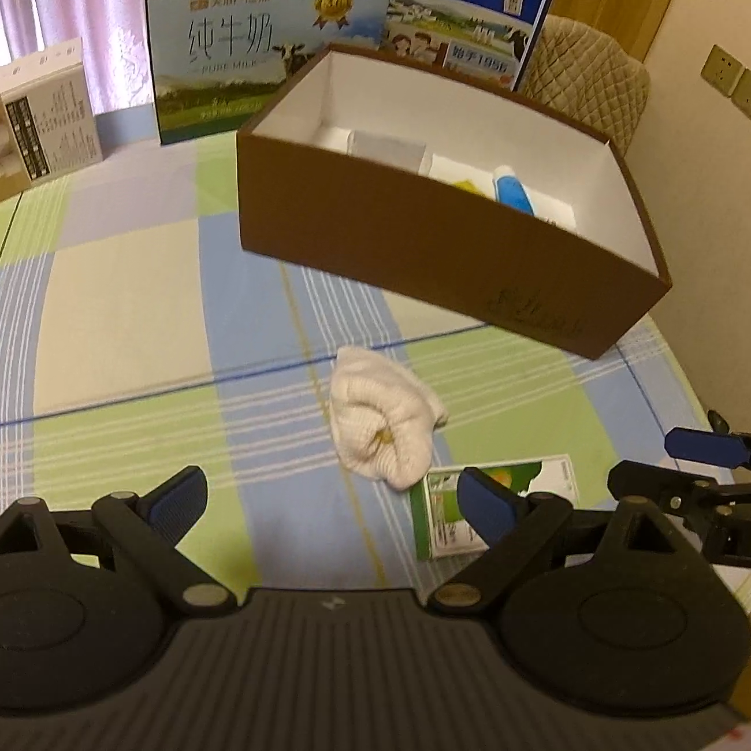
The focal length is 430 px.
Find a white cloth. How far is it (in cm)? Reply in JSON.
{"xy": [385, 415], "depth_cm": 24.0}
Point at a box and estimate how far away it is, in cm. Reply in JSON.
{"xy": [317, 207], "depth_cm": 29.7}
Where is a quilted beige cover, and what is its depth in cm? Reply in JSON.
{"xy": [580, 71], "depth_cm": 53.7}
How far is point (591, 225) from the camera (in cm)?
40.3
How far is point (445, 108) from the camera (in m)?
0.416
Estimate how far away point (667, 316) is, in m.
0.760
